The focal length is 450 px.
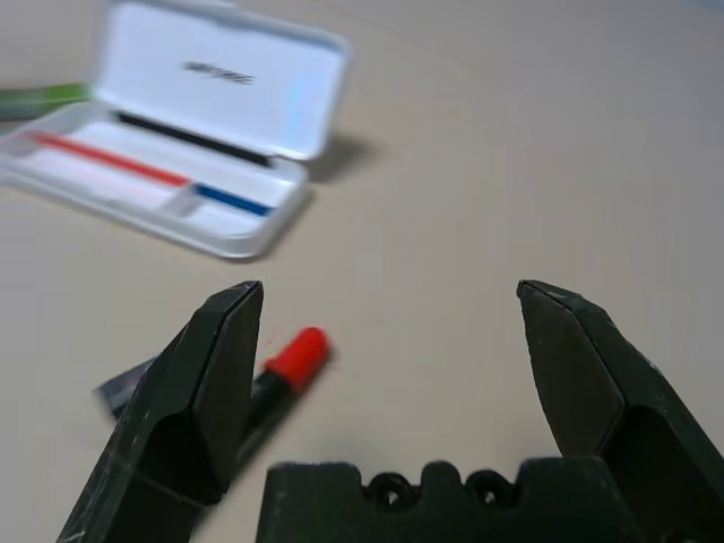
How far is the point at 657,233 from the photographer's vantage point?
32.6 cm

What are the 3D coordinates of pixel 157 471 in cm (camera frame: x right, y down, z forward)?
(-3.2, 3.2, 7.1)

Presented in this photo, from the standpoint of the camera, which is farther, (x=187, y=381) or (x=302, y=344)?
(x=302, y=344)

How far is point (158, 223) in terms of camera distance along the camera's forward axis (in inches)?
10.52

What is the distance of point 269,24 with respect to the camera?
304mm

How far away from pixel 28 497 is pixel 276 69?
279 millimetres

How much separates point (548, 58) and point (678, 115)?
0.176m

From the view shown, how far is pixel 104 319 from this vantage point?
223mm

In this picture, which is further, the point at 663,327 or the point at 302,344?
the point at 663,327

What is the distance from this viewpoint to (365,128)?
392 mm

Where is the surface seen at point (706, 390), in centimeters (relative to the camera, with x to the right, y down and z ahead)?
(18.3, 6.2, 23.0)

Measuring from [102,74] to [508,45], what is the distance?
506mm

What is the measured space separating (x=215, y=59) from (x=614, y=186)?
33.1 cm

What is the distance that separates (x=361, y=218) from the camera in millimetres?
301

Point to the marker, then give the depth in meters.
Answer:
(276, 373), 0.199 meters

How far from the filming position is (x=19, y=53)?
42.2 cm

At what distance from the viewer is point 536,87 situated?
1.661 ft

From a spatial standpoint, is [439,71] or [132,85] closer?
[132,85]
